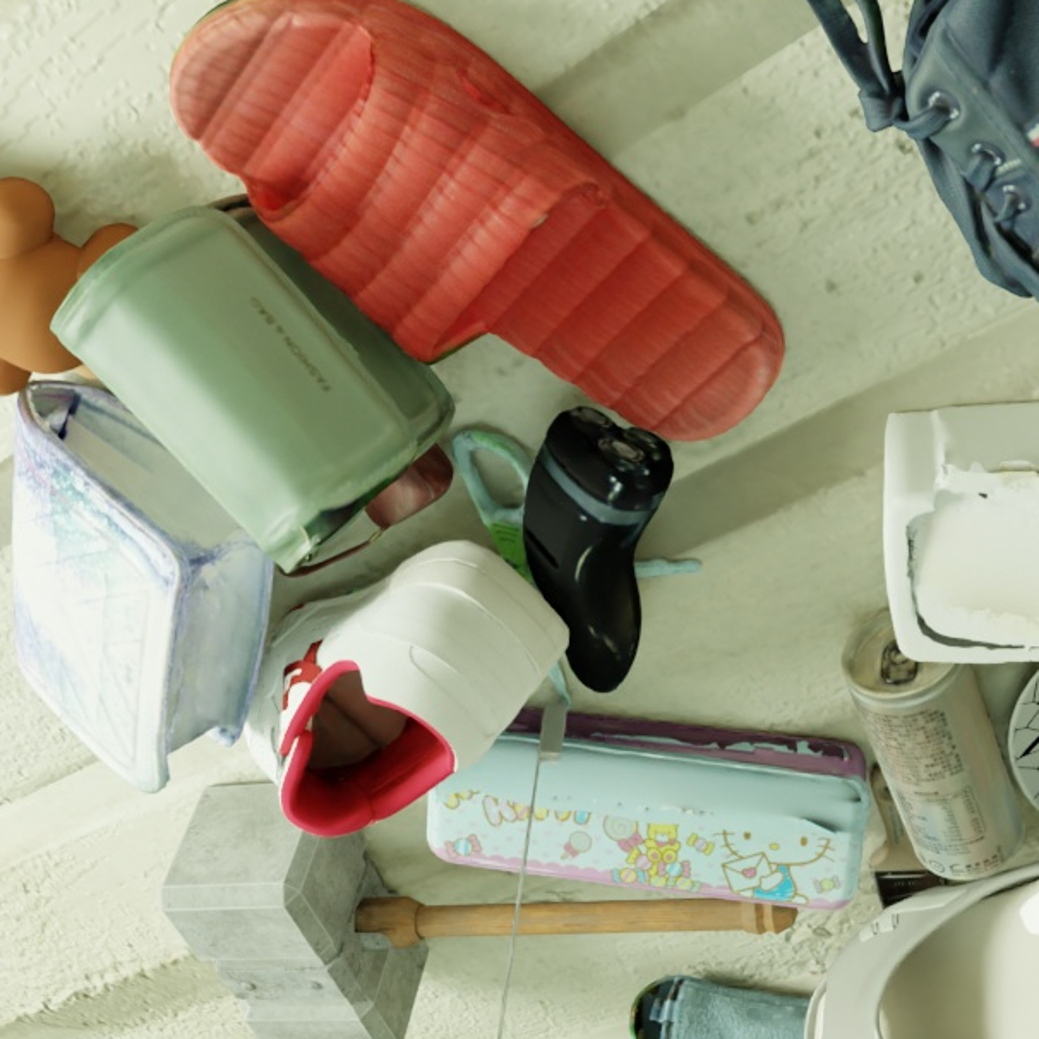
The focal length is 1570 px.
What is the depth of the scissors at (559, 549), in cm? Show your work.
Opposite edges: (469, 426), (608, 693)
True size across the view ~ 13.6 cm
Size in the image = sqrt((608 - 469)**2 + (693 - 426)**2) = 301 px
Distance from the camera = focal length * true size / size in the image = 1570 * 13.6 / 301 = 70.9 cm
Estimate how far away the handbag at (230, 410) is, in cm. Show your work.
Opposite edges: (128, 237), (377, 494)
True size across the view ~ 13.1 cm
Size in the image = sqrt((377 - 128)**2 + (494 - 237)**2) = 358 px
Distance from the camera = focal length * true size / size in the image = 1570 * 13.1 / 358 = 57.4 cm
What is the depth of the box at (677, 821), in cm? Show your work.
Opposite edges: (426, 795), (864, 843)
True size across the view ~ 21.6 cm
Size in the image = sqrt((864 - 426)**2 + (843 - 795)**2) = 441 px
Distance from the camera = focal length * true size / size in the image = 1570 * 21.6 / 441 = 76.9 cm
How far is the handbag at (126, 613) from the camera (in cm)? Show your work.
Opposite edges: (14, 427), (254, 686)
True size across the view ~ 15.8 cm
Size in the image = sqrt((254 - 14)**2 + (686 - 427)**2) = 353 px
Distance from the camera = focal length * true size / size in the image = 1570 * 15.8 / 353 = 70.3 cm
